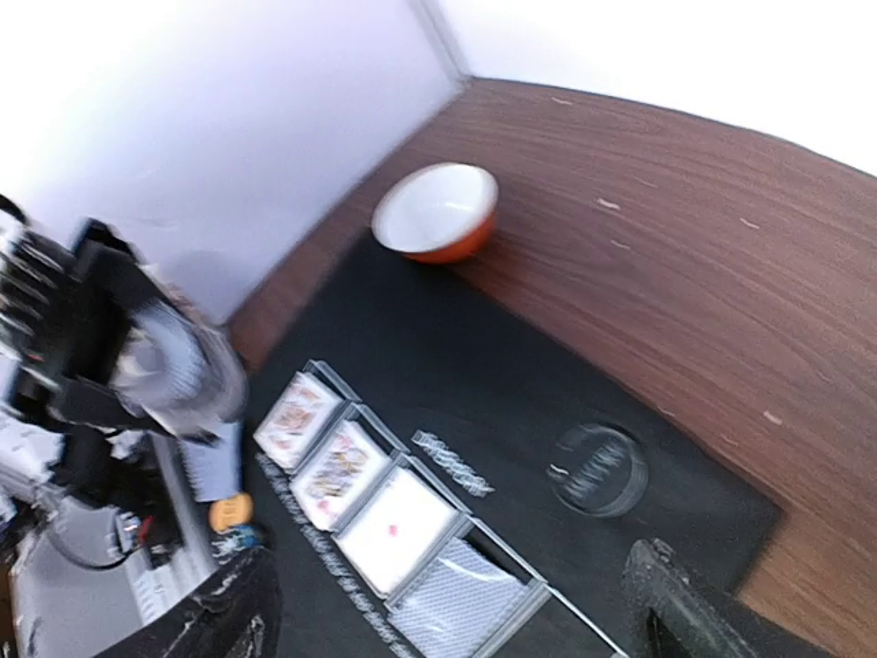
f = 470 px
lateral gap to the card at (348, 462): 8.5 centimetres to the left
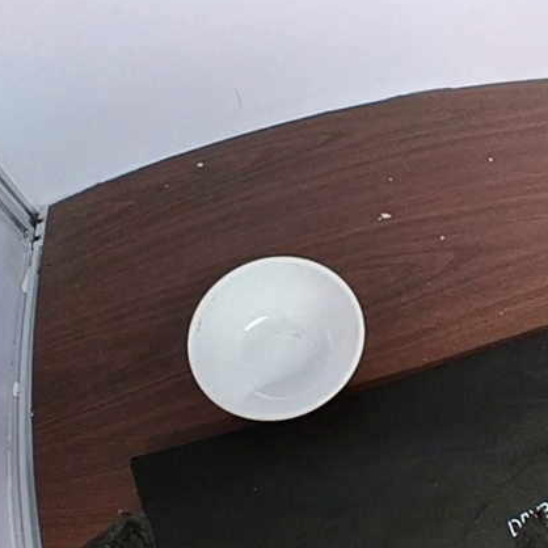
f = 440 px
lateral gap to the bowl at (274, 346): 4.5 centimetres to the left
